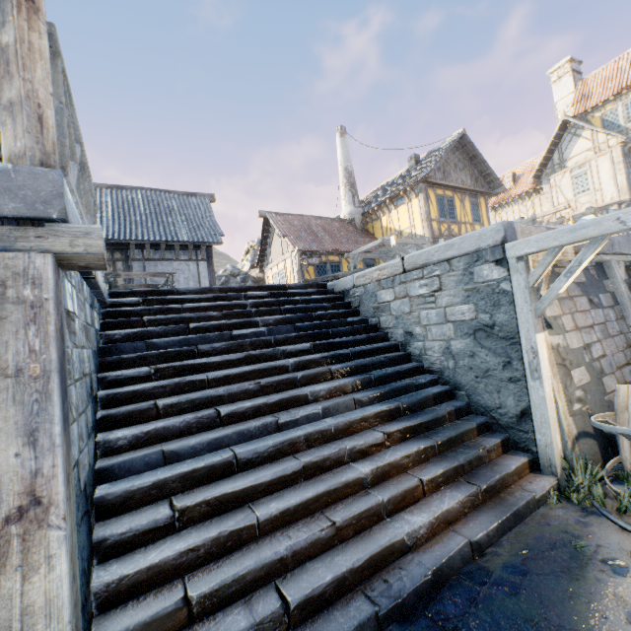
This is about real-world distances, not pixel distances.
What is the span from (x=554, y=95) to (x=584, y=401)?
27.3m

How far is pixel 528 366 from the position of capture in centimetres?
383

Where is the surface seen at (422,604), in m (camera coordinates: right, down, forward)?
(0.83, 2.25, 2.45)

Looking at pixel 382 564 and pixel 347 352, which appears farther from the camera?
pixel 347 352

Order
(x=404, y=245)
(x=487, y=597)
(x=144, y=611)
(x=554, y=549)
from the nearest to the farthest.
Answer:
(x=144, y=611), (x=487, y=597), (x=554, y=549), (x=404, y=245)

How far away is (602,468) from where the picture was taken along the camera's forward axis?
402 centimetres

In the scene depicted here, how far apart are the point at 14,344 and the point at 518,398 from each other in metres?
4.82

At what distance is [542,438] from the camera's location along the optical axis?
377 centimetres

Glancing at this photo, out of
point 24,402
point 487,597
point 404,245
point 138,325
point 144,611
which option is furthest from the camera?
point 404,245

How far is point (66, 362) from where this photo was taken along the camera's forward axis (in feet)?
6.07

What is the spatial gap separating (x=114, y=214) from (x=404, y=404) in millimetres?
12918

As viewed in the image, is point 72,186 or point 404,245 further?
point 404,245

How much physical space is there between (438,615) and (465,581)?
430mm

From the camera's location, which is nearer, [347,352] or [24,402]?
[24,402]

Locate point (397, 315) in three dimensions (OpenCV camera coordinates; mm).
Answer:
(1478, 9, 5664)

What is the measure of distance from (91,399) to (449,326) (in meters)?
4.53

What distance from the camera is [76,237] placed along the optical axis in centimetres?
185

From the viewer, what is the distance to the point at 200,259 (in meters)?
13.3

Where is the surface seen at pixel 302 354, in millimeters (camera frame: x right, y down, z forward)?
(-210, 614, 4977)

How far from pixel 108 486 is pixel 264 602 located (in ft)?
5.24

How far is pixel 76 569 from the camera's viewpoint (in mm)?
1600

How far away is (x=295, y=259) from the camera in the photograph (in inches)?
620

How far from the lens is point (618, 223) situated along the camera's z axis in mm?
3012
